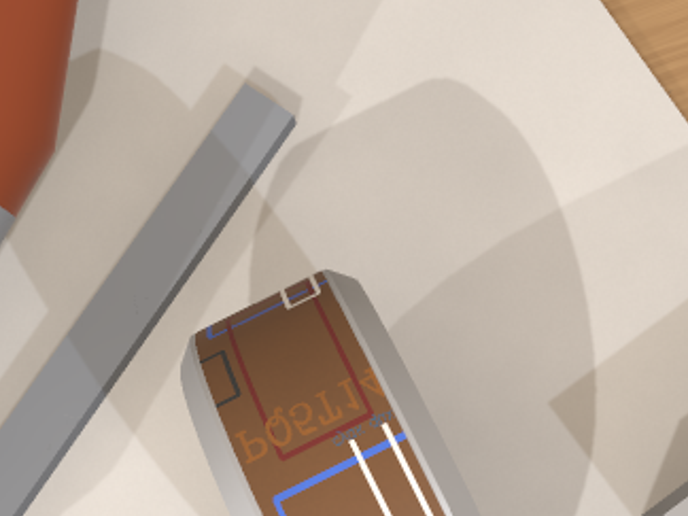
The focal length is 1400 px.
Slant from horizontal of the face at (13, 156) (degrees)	70
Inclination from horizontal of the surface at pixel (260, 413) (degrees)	28
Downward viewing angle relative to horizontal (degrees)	79
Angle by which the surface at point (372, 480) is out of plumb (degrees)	86
